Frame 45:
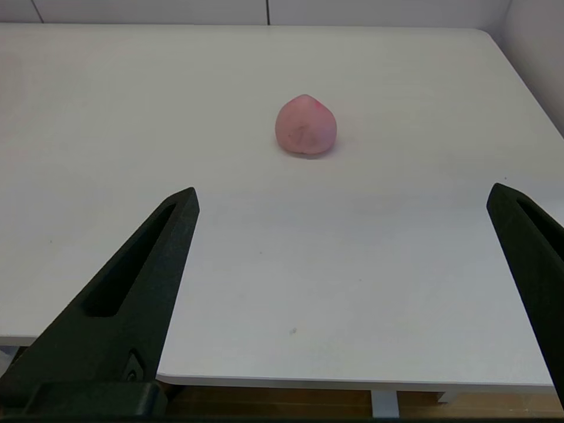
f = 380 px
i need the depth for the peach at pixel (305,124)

About 0.371 m.

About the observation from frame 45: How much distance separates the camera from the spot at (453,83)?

About 0.477 m.

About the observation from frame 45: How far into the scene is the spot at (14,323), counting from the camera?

About 0.277 m.

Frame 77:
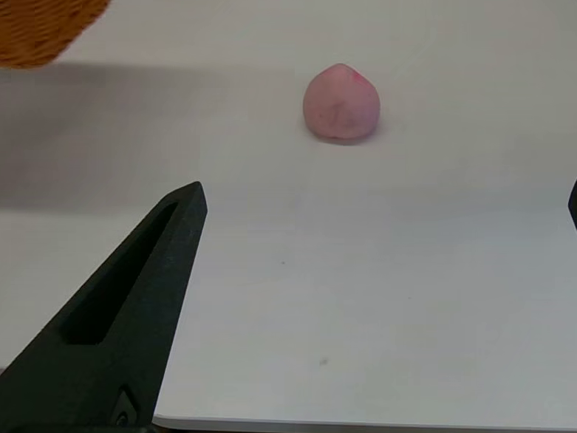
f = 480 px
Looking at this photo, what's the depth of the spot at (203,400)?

About 0.250 m.

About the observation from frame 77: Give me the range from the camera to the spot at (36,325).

About 0.293 m.

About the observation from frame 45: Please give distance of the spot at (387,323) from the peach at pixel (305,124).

About 0.205 m.

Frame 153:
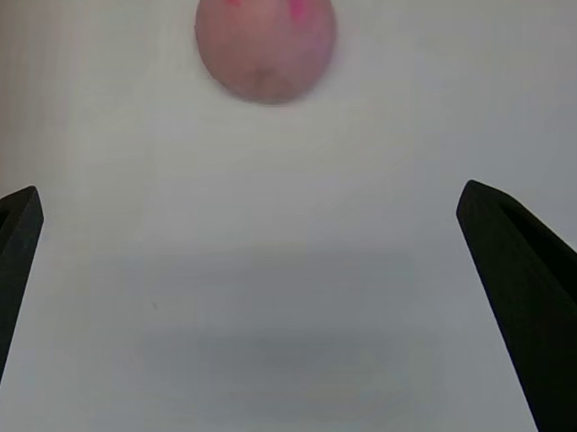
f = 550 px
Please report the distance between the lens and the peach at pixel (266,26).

About 0.249 m.

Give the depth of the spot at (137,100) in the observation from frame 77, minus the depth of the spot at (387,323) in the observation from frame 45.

0.197 m.

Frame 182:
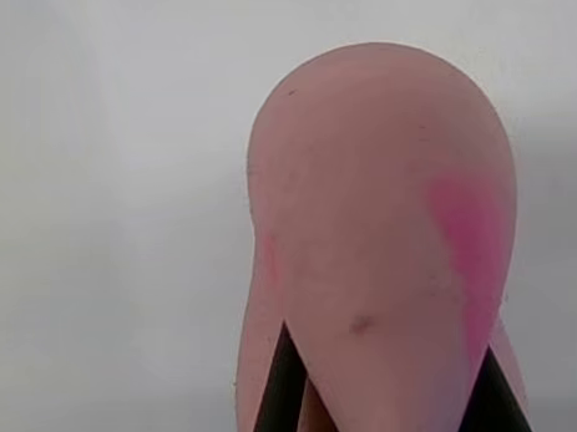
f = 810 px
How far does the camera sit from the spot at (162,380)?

About 0.200 m.

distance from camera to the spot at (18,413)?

About 0.204 m.

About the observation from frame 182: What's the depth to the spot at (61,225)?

About 0.200 m.

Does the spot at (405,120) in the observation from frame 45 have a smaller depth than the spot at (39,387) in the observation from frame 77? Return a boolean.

False

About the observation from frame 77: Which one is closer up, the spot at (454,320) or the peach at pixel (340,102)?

The spot at (454,320).

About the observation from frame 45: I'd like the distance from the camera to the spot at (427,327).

About 0.251 m.

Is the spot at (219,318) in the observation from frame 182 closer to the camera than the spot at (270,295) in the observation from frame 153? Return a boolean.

True

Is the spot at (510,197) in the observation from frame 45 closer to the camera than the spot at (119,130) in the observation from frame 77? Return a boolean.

True

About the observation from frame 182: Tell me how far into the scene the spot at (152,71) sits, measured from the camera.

About 0.197 m.

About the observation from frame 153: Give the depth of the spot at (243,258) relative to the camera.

About 0.294 m.

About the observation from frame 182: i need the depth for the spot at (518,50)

About 0.188 m.

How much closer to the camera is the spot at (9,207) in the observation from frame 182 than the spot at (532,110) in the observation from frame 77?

0.193 m.

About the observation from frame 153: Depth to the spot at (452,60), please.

About 0.299 m.

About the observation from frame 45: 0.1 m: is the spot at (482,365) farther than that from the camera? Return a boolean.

True

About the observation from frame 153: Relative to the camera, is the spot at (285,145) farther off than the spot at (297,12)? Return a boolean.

True

